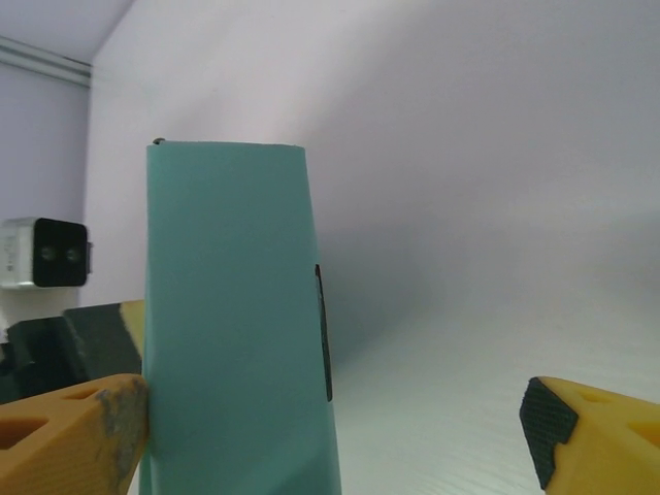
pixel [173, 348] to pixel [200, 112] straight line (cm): 28.5
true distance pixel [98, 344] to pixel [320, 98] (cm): 17.6
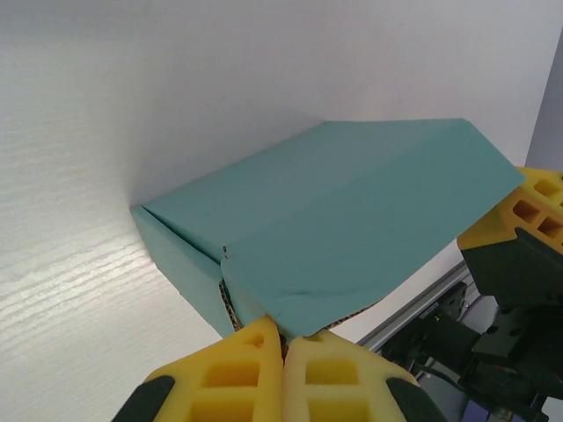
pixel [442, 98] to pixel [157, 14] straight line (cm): 29.0
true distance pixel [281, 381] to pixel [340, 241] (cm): 5.5
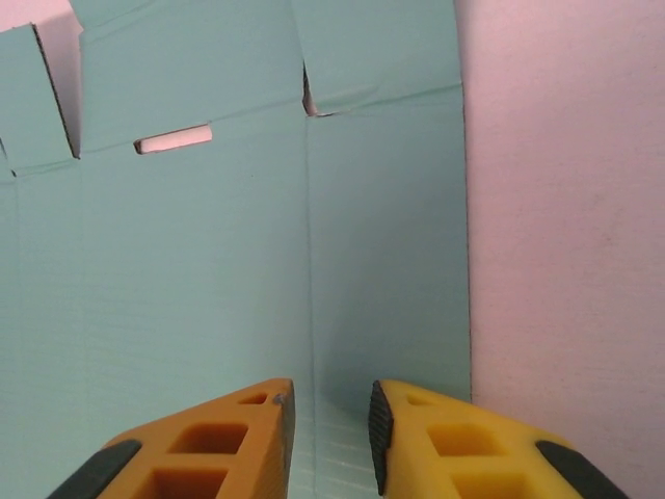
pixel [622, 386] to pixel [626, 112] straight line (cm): 4.8
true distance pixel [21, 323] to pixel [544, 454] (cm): 20.4
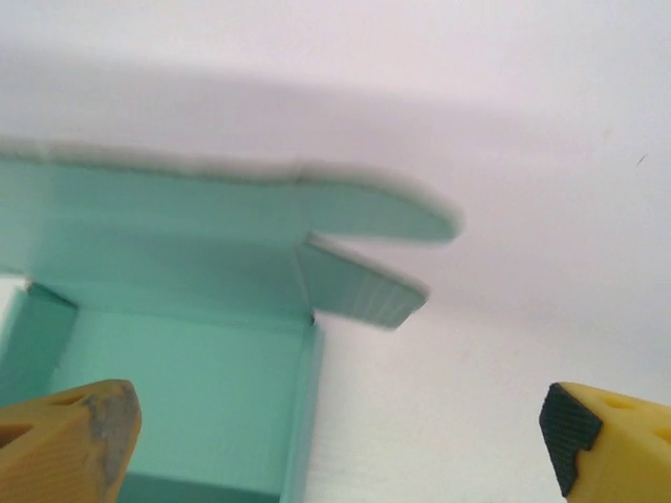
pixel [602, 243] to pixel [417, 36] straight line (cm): 18.6
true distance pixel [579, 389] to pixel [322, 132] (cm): 21.8
